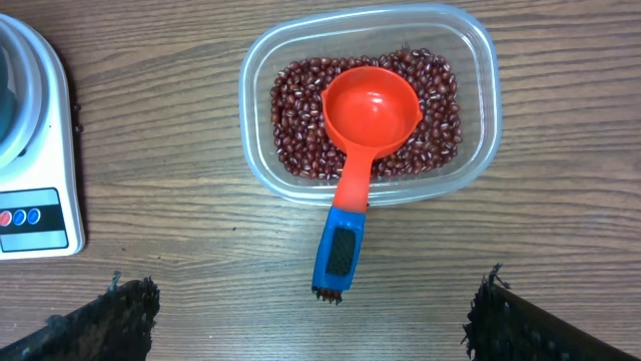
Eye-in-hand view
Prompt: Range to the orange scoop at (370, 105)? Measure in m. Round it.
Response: Maybe 0.23 m.

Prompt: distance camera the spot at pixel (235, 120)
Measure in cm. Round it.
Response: Close to 28 cm.

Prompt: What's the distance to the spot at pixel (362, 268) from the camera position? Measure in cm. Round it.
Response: Its depth is about 27 cm.

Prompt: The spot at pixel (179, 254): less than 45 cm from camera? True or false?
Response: True.

